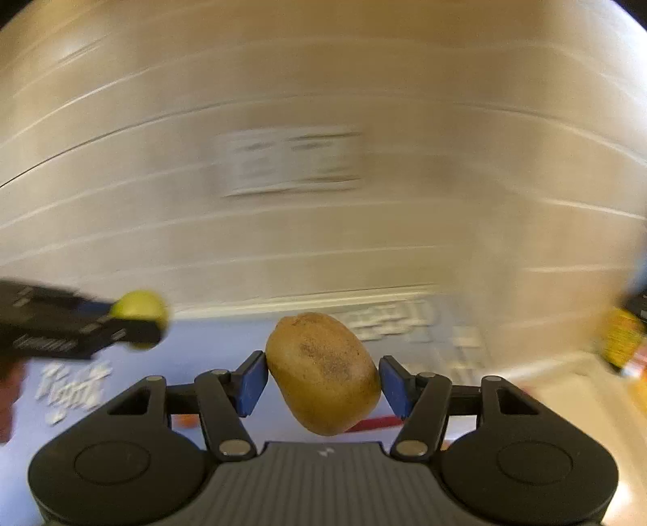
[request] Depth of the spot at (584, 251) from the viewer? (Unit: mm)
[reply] Looks like 243 mm.
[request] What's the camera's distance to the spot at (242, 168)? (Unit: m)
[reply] Estimated at 0.354 m.
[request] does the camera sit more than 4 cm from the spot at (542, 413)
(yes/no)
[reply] Yes
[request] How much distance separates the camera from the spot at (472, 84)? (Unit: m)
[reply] That's 0.282 m.
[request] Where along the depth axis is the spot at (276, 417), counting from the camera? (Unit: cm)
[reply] About 33.0 cm from the camera.
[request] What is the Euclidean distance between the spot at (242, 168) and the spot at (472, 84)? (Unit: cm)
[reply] Close to 31.4 cm.
